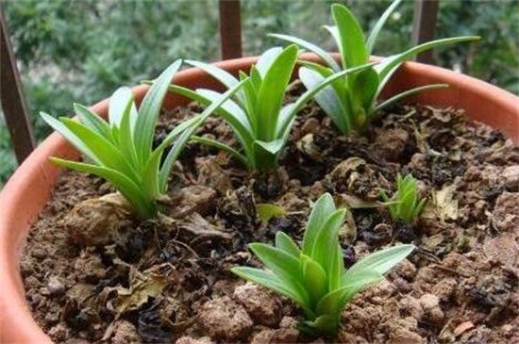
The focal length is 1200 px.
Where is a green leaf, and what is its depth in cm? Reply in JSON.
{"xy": [188, 136], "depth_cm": 62.4}
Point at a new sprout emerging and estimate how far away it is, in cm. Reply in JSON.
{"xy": [129, 141], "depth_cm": 62.0}
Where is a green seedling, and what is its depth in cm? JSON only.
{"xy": [259, 106], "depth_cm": 65.6}
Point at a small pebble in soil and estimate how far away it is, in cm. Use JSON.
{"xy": [225, 319], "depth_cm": 56.8}
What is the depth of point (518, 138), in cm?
68.6
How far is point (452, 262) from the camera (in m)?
0.61
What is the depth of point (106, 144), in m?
0.61
